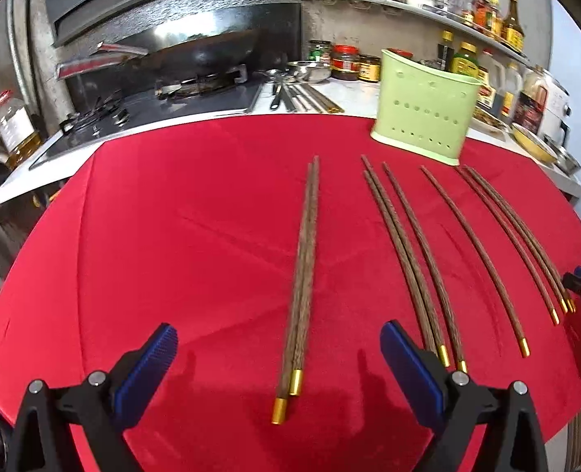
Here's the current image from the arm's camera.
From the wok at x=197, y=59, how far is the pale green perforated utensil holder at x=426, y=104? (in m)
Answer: 0.436
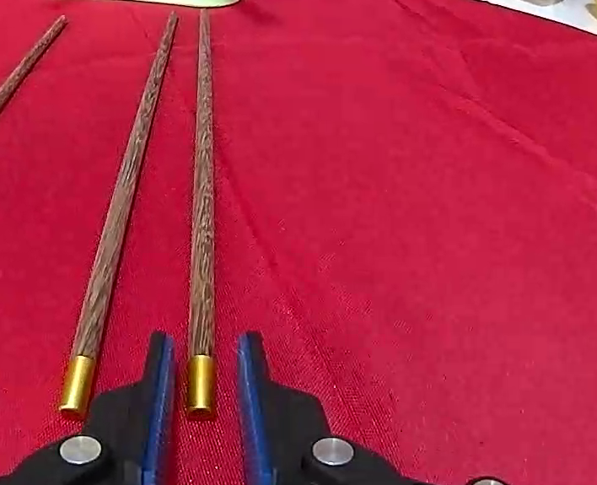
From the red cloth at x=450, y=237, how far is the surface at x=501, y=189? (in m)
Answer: 0.045
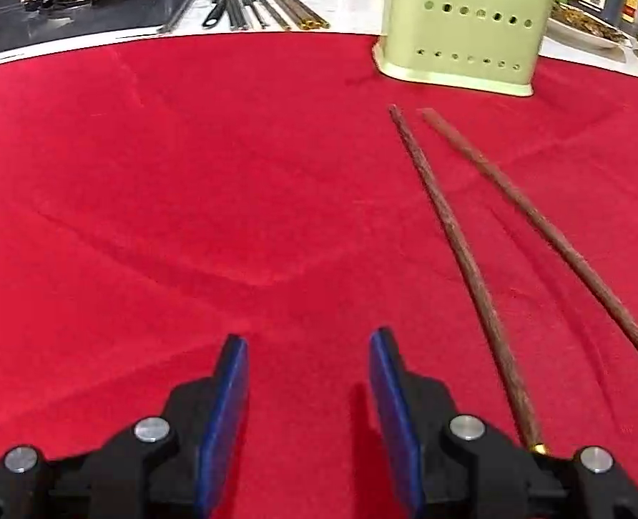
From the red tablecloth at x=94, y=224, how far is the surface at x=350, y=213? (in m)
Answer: 0.129
